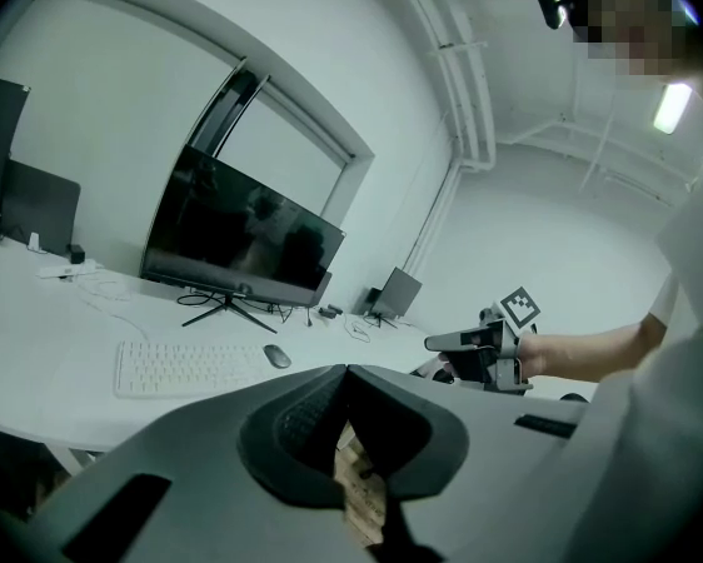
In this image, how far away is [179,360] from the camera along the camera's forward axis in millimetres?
302

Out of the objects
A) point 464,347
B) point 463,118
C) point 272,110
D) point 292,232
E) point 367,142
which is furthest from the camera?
point 463,118

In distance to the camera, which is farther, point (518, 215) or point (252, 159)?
point (518, 215)

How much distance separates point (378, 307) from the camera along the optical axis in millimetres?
1322

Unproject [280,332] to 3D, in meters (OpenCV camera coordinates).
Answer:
(-0.271, 0.197, 0.692)

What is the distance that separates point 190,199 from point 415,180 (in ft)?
5.12

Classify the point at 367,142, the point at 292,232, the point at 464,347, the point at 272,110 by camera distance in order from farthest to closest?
1. the point at 367,142
2. the point at 272,110
3. the point at 292,232
4. the point at 464,347

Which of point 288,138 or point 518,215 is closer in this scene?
point 288,138

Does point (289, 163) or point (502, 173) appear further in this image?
point (502, 173)

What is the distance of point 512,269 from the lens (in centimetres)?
151.4

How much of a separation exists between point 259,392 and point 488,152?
2.46 m

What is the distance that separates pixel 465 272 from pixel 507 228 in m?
0.64

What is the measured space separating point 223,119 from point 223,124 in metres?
0.03

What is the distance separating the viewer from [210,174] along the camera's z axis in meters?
0.35

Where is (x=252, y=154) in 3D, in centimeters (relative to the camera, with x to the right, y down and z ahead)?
(-47.2, -60.3, 72.5)

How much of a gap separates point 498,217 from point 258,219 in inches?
86.67

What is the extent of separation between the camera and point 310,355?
645 millimetres

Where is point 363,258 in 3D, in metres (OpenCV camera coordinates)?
(0.084, -0.163, 1.318)

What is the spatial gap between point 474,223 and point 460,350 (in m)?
2.03

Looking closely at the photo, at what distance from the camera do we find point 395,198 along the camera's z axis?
131.5cm

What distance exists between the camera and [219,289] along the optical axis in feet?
1.69

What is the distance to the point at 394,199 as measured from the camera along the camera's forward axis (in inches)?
51.55

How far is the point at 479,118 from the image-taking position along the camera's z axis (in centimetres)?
129.9
